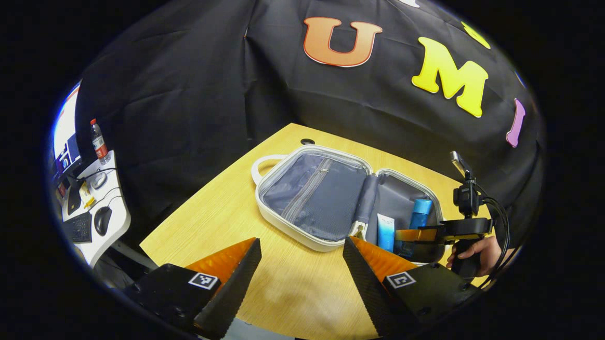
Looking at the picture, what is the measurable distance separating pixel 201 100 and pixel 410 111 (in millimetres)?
843

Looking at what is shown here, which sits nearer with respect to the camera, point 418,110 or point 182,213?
point 182,213

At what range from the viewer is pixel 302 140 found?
62.4cm

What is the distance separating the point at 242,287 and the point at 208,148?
77.3 centimetres

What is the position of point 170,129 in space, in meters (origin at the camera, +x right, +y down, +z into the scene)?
(-0.557, -0.197, 0.520)

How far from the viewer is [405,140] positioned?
1.915 ft

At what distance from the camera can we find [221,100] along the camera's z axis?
606 millimetres

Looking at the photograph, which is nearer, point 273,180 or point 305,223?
point 305,223

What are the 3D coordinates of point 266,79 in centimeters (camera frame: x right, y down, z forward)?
(-15.9, -45.6, 62.2)

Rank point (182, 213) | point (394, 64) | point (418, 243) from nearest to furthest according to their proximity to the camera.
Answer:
point (418, 243) < point (182, 213) < point (394, 64)

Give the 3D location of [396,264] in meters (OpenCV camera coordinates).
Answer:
(0.064, 0.072, 0.082)

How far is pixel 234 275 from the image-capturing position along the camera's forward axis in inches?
2.97

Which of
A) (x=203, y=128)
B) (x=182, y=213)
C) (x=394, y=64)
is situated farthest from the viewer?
(x=203, y=128)

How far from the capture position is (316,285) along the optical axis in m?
0.219

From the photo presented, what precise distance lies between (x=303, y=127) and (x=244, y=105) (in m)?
0.305

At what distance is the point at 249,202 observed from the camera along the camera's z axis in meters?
0.352

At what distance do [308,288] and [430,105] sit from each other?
74.0 centimetres

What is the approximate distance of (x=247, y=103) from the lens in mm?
691

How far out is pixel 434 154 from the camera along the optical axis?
0.555m

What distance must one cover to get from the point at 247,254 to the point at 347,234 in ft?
0.652

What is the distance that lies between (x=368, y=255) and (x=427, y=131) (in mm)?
664

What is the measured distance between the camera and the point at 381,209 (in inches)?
14.72
